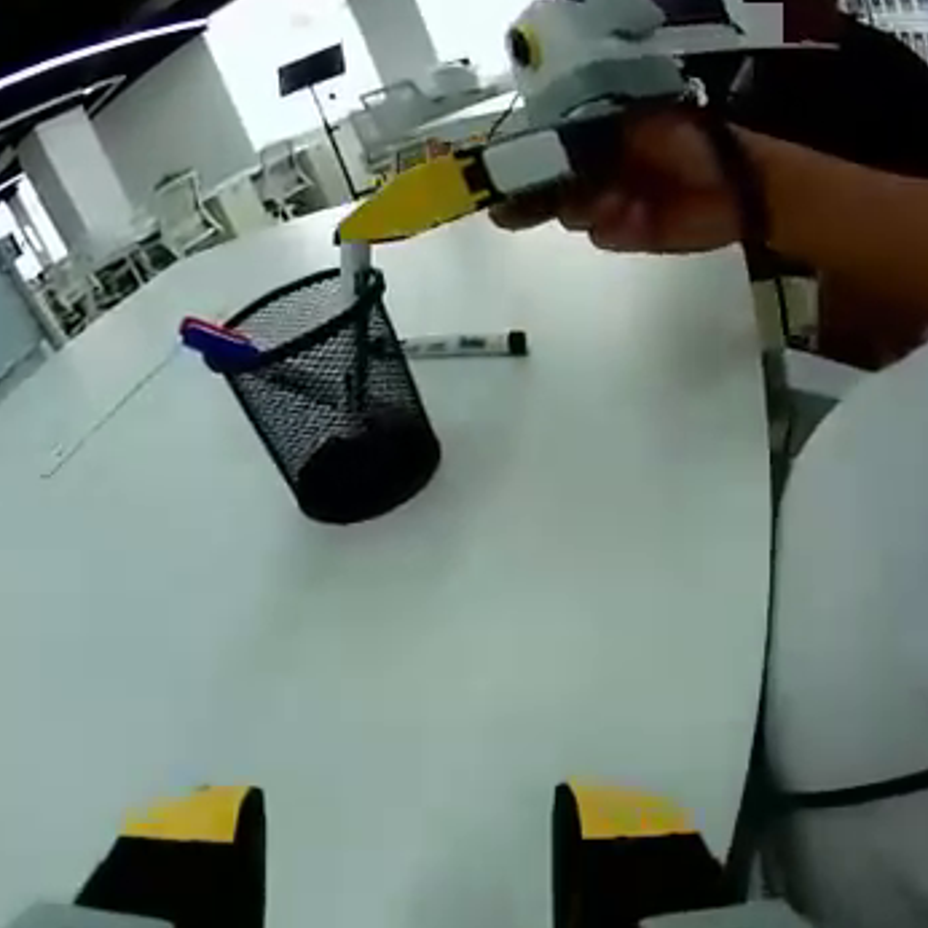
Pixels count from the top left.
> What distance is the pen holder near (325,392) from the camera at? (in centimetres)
23.0
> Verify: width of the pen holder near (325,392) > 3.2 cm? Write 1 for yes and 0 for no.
1
